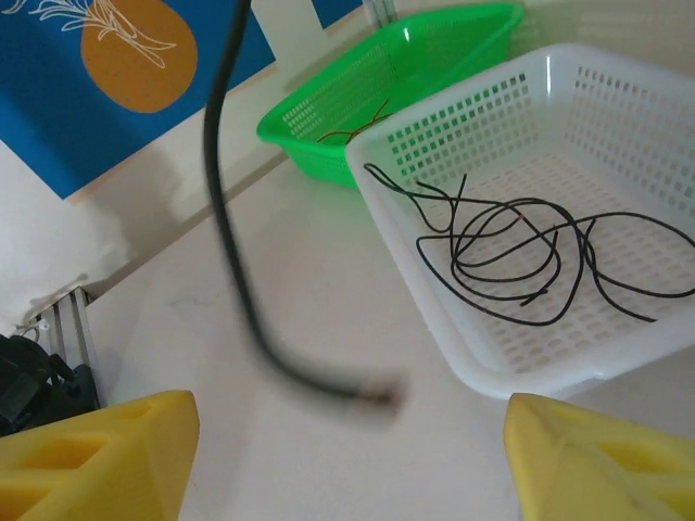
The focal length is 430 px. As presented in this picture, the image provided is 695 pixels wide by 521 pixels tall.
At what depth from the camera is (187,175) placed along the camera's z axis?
0.733 metres

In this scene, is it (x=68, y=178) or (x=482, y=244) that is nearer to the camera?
(x=482, y=244)

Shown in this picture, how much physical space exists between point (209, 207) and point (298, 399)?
488mm

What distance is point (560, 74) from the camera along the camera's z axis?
0.444 metres

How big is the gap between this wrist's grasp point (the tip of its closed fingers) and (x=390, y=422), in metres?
0.263

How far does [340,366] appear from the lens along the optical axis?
39.4 centimetres

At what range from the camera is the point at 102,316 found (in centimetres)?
61.3

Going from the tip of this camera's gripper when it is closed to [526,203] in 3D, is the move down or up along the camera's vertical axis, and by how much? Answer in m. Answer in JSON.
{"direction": "up", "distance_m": 0.088}

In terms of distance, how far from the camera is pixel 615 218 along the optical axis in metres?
0.384

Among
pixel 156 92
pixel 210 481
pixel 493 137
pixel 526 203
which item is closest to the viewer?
pixel 210 481

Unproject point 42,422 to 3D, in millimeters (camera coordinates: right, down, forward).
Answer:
(-290, 156, 405)

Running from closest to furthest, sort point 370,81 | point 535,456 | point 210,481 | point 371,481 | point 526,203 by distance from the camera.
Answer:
point 535,456 < point 371,481 < point 210,481 < point 526,203 < point 370,81

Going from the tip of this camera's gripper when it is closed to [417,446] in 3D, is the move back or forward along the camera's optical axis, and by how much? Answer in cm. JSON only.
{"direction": "forward", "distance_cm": 22.2}

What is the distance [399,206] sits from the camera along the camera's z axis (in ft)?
1.474

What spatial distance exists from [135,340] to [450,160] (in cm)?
44.8

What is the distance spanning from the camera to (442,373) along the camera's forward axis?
349 millimetres

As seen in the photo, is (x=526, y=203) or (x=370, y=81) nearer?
(x=526, y=203)

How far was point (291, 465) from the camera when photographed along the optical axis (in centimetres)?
34.3

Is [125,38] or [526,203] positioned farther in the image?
[125,38]

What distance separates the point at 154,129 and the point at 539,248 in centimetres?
59.1

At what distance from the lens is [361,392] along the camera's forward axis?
0.366 m

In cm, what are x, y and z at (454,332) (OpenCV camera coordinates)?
(6.4, 4.2, 25.1)

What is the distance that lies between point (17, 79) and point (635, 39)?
31.07 inches

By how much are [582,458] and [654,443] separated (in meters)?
0.015

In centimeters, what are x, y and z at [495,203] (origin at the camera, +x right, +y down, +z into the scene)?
(15.4, -5.9, 43.8)

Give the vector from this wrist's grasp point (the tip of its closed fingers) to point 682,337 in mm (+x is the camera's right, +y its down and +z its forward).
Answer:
(159, 3, 107)

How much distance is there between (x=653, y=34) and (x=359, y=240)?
423 millimetres
